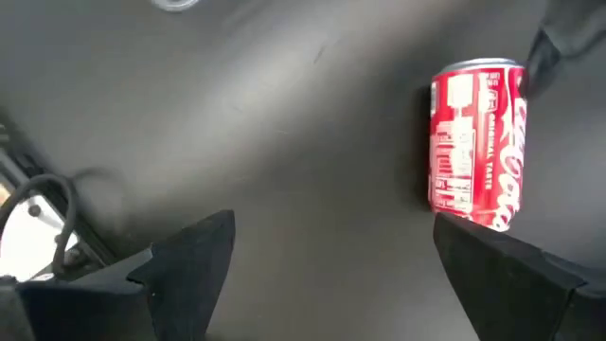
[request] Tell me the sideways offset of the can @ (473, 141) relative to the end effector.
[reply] right: 4.4 in
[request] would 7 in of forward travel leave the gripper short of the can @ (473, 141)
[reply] no
